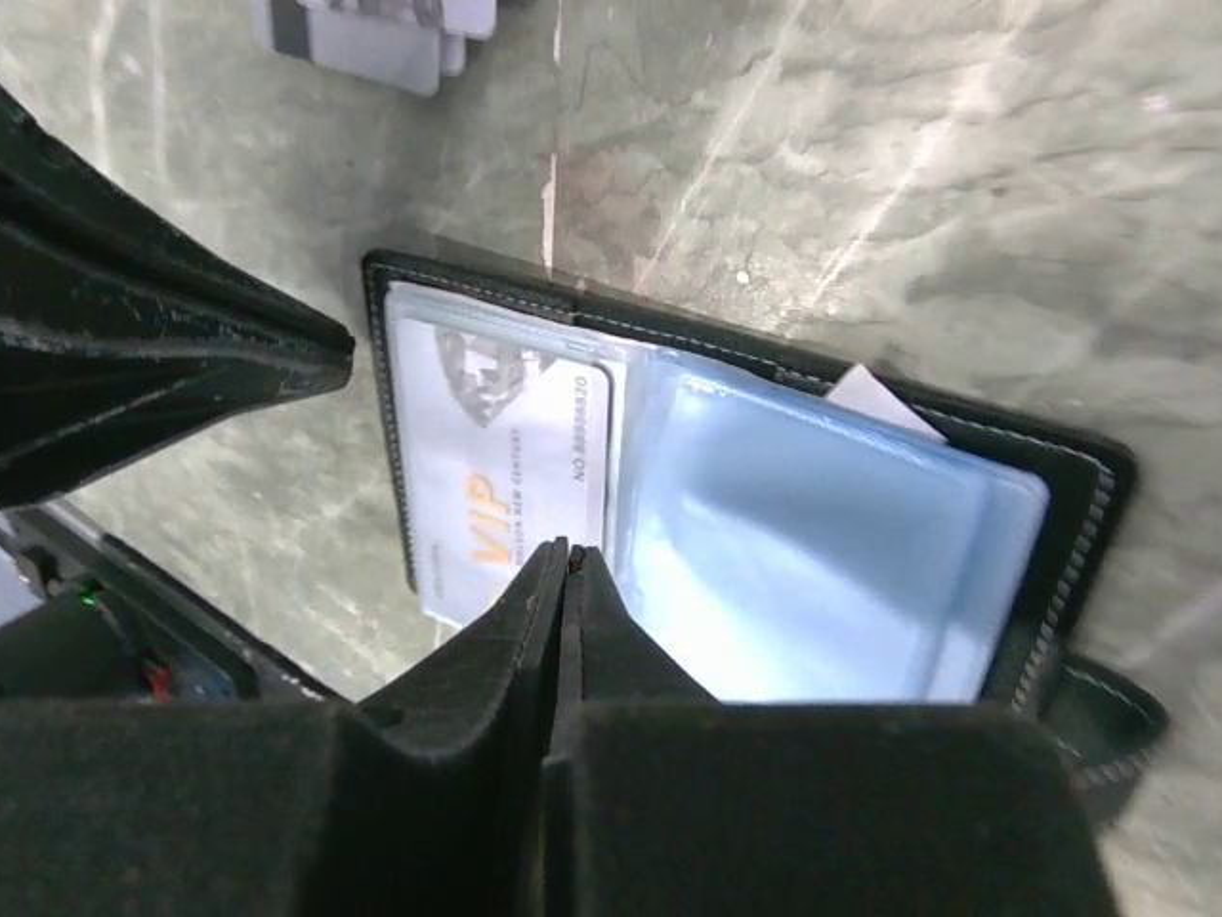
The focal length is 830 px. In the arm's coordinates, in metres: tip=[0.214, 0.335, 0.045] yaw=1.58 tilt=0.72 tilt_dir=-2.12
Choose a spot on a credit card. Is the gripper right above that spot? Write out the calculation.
Credit card: at (503, 405)
Going straight down, the gripper lands at: (655, 490)
Error right in the image ≈ -0.038 m
Error up in the image ≈ 0.009 m
Image right, in the arm's axes = (cos(yaw), sin(yaw)) = (cos(1.58), sin(1.58)) = (-0.009, 1.000)
Image up, in the arm's axes = (-sin(yaw), cos(yaw)) = (-1.000, -0.009)
Move = error right × image right + error up × image up = -0.038 × (-0.009, 1.000) + 0.009 × (-1.000, -0.009) = (-0.009, -0.038) m
New position = tip + move = (0.214, 0.335) + (-0.009, -0.038) = (0.205, 0.297) m
Length of the move = √((-0.009)² + (-0.038)²) = 0.039 m
Lined up (within 0.02 m)? 0.039 ≥ 0.02, so no
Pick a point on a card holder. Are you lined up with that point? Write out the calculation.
Card holder: at (716, 363)
Going straight down, the gripper lands at: (655, 490)
Error right in the image ≈ 0.010 m
Error up in the image ≈ 0.028 m
Image right, in the arm's axes = (cos(yaw), sin(yaw)) = (cos(1.58), sin(1.58)) = (-0.009, 1.000)
Image up, in the arm's axes = (-sin(yaw), cos(yaw)) = (-1.000, -0.009)
Move = error right × image right + error up × image up = 0.010 × (-0.009, 1.000) + 0.028 × (-1.000, -0.009) = (-0.028, 0.010) m
New position = tip + move = (0.214, 0.335) + (-0.028, 0.010) = (0.186, 0.345) m
Length of the move = √((-0.028)² + 0.010²) = 0.030 m
Lined up (within 0.02 m)? 0.030 ≥ 0.02, so no
